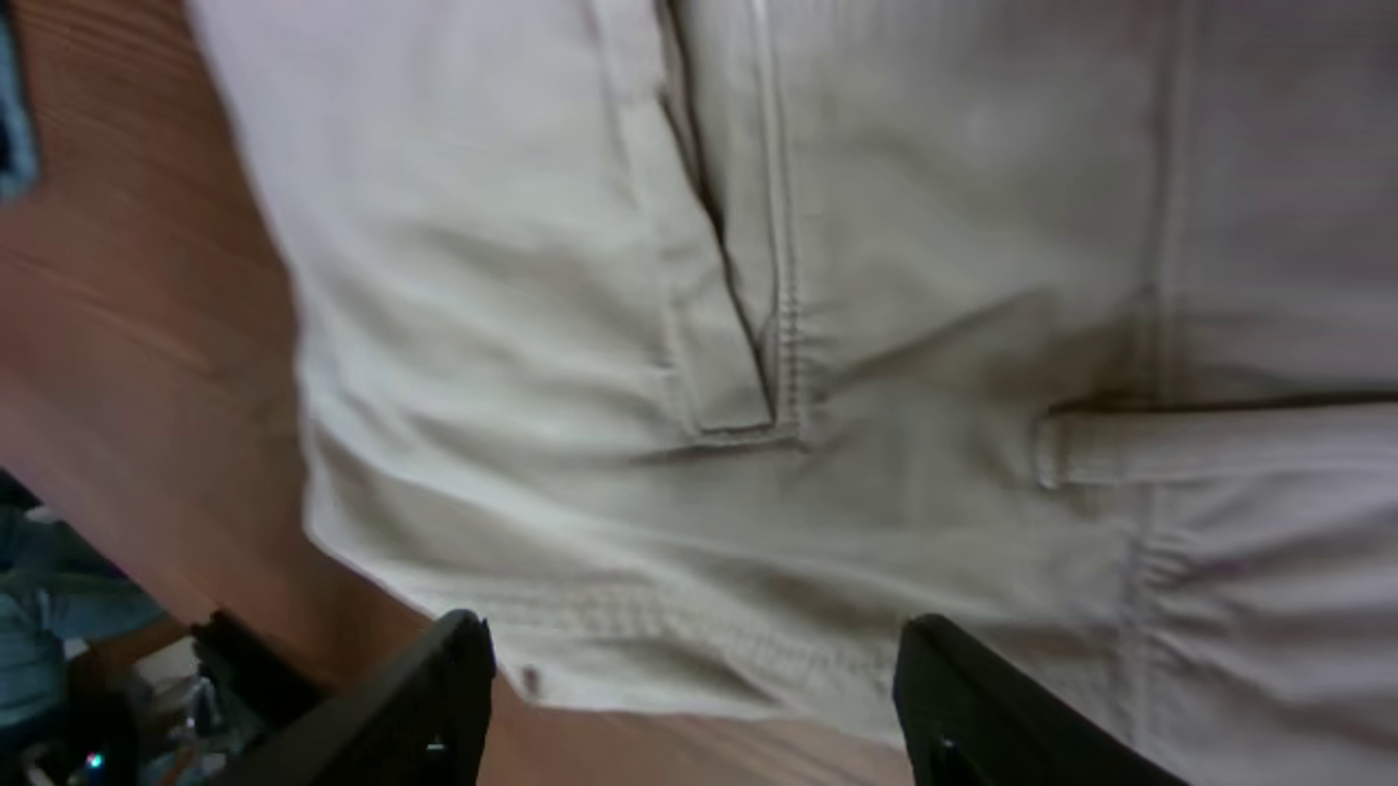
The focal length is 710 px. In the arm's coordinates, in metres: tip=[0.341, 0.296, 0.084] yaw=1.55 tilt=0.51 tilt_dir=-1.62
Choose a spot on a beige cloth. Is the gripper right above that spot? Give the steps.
Beige cloth: pixel (852, 306)
Going straight down, the gripper lands at: (884, 401)
Error right in the image ≈ -0.009 m
Error up in the image ≈ 0.022 m
Image right, in the arm's axes = (cos(yaw), sin(yaw)) = (cos(1.55), sin(1.55)) = (0.021, 1.000)
Image up, in the arm's axes = (-sin(yaw), cos(yaw)) = (-1.000, 0.021)
Move = error right × image right + error up × image up = -0.009 × (0.021, 1.000) + 0.022 × (-1.000, 0.021) = (-0.022, -0.009) m
Target = tip + move = (0.341, 0.296) + (-0.022, -0.009) = (0.319, 0.287) m
Distance to move = √((-0.022)² + (-0.009)²) = 0.024 m
Lined up (within 0.02 m)? 0.024 ≥ 0.02, so no
